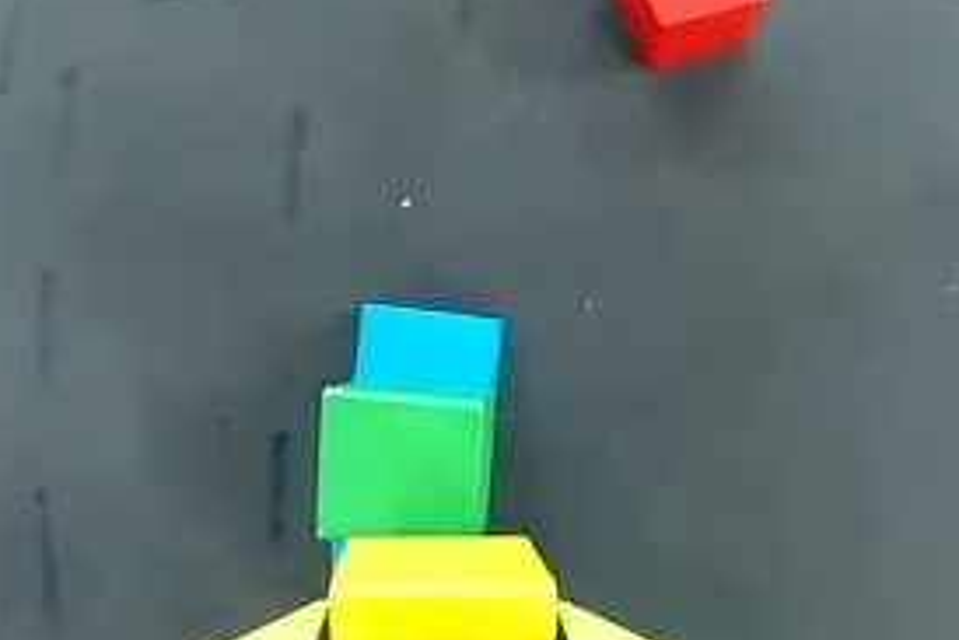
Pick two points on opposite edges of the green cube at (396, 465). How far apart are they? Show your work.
Physical size ≈ 3.1 cm
Edge pixels: (321, 462), (489, 470)
Size in pixels = √((489 - 321)² + (470 - 462)²) = 168 px
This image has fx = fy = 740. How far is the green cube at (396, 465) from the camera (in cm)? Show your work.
Distance = focal length · physical size / size in pixels = 740 · 3.1 / 168 = 13.7 cm
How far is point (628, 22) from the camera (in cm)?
18.3
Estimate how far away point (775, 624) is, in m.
0.176
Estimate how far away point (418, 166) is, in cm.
19.3
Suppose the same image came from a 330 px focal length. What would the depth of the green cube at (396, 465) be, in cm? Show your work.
Distance = focal length · physical size / size in pixels = 330 · 3.1 / 168 = 6.1 cm
